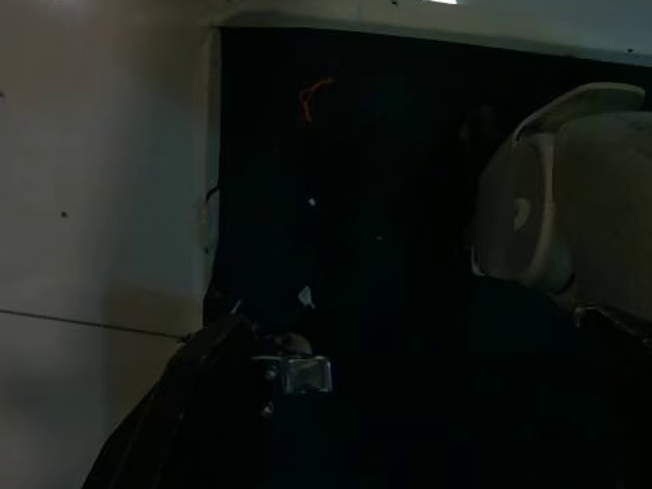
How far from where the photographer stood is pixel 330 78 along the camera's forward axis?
62.3 centimetres

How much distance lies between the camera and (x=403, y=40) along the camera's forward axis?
60.2cm

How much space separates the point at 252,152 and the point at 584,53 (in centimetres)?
38.2

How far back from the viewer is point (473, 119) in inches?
23.55

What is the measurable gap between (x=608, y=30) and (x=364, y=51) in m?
0.26

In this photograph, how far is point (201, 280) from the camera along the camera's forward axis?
0.70 m

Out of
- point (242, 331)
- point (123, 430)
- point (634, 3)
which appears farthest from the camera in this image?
point (634, 3)

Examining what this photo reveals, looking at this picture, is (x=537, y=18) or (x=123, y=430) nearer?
(x=123, y=430)

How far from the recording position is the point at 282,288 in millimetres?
671

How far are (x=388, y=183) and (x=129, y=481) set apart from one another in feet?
1.91

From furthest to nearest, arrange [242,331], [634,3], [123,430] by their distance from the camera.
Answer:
[634,3] → [242,331] → [123,430]

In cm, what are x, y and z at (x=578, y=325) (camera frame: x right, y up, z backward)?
(5.4, -1.7, -11.5)

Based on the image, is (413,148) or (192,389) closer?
(192,389)

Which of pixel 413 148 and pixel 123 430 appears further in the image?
pixel 413 148

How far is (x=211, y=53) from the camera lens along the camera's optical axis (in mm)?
628

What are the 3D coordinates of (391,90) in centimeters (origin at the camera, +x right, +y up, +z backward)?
(7.4, 17.0, -61.6)

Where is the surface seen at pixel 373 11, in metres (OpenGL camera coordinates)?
(0.052, 0.247, -0.592)

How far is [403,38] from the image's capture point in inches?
23.72

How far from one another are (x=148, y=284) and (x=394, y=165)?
1.109 ft

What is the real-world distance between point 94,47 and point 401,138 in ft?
1.17

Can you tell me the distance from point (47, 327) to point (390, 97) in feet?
1.72

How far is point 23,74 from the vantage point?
2.166ft

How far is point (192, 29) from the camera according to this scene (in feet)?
2.06
